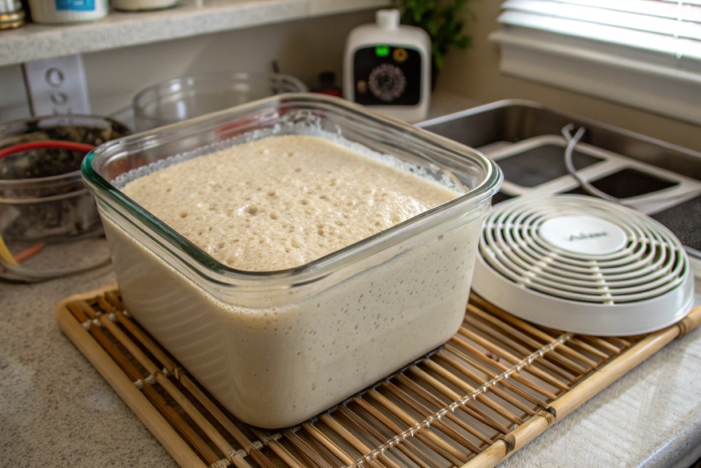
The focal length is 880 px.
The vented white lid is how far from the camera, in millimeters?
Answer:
685mm
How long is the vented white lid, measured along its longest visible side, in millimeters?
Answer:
165mm
